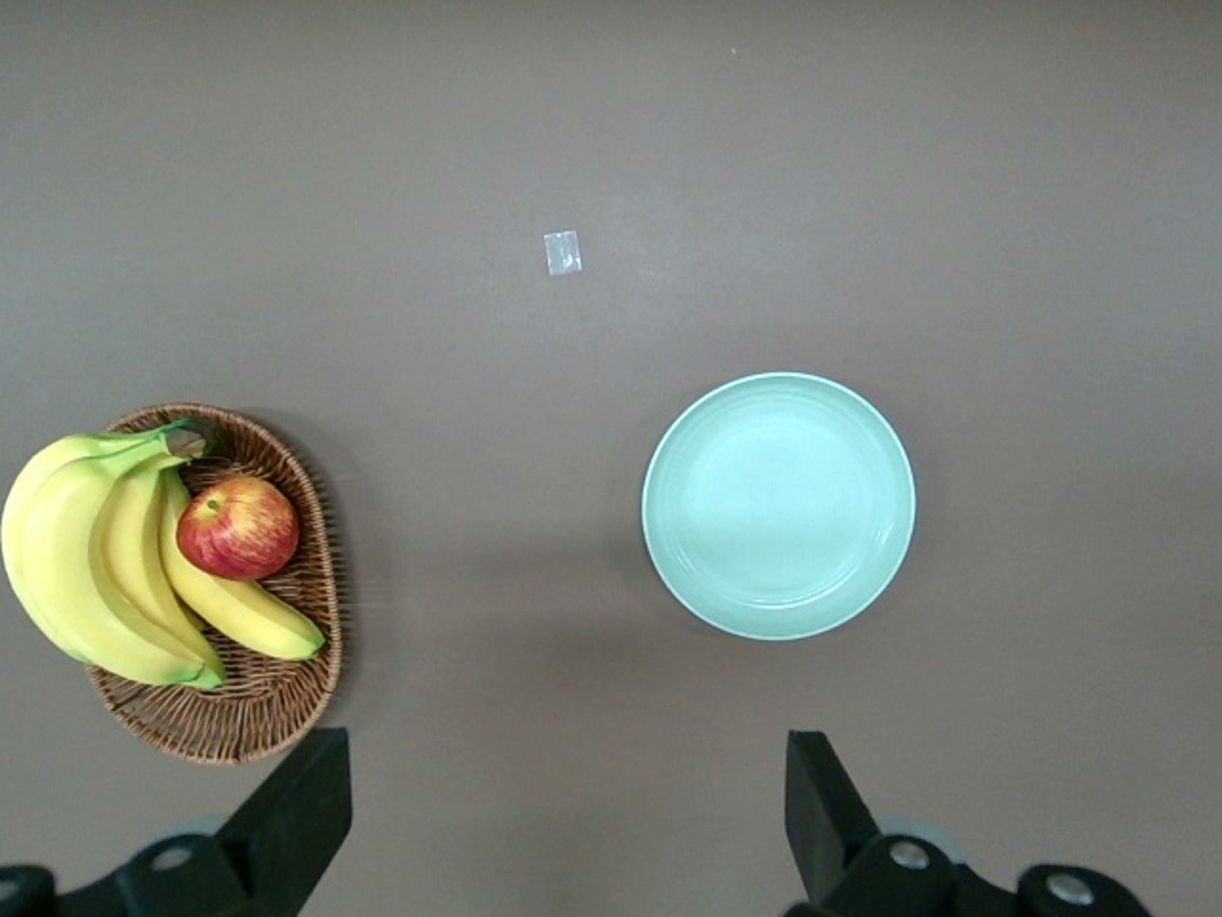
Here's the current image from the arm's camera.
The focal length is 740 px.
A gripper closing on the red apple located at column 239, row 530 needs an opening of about 7.2 centimetres.
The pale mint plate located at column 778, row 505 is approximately 19.6 centimetres in width.
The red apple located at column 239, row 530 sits 51.0 centimetres from the camera.
